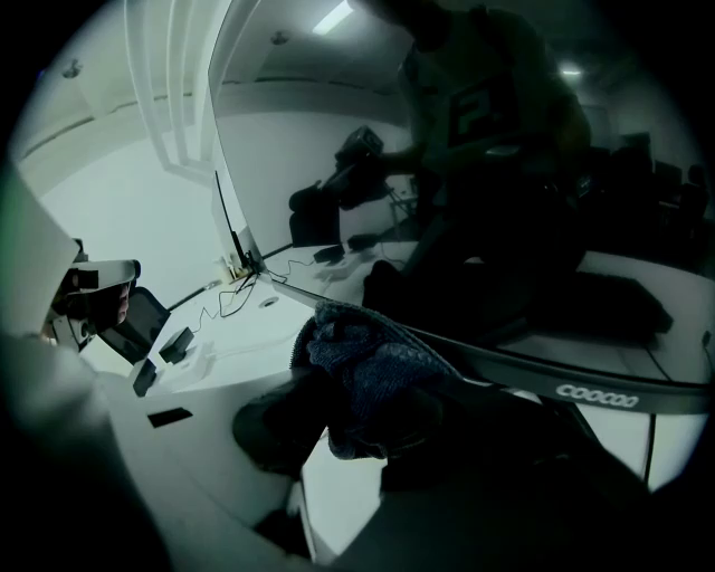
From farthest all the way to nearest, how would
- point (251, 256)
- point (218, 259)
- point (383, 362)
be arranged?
point (218, 259)
point (251, 256)
point (383, 362)

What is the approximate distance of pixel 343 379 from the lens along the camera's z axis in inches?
3.21

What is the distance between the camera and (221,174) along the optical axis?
1.026m

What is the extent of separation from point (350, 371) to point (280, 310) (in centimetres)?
38.6

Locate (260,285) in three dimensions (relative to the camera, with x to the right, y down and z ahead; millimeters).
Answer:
(-394, 12, 646)

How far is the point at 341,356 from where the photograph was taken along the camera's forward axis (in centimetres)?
8.5

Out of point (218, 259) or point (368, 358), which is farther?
point (218, 259)

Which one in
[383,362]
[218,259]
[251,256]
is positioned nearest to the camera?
[383,362]

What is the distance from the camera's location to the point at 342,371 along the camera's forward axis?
83mm

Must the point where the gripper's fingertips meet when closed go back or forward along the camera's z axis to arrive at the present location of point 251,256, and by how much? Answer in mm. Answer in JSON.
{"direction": "forward", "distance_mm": 638}

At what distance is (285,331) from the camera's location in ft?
1.078

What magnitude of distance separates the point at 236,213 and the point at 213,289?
56.4cm

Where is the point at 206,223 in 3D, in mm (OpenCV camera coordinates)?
(-1462, -571, 1276)

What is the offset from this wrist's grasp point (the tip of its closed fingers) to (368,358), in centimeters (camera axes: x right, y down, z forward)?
(1.3, -1.4, -2.3)

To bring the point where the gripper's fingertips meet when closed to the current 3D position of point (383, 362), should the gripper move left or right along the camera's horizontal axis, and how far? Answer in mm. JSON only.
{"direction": "right", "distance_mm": 20}

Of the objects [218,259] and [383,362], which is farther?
[218,259]

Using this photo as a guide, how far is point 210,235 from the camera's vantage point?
51.91 inches

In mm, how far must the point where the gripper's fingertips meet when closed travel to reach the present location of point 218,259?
1118

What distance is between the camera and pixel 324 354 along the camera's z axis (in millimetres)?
89

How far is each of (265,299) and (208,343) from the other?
209mm

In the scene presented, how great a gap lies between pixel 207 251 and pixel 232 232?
1.307m

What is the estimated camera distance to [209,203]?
4.190ft

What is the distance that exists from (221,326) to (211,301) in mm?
400

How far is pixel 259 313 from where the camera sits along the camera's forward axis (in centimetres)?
42.7

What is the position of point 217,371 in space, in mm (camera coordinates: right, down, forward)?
(-272, 174, 253)

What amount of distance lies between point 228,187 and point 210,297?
84.1 cm

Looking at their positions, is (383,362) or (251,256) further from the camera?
(251,256)
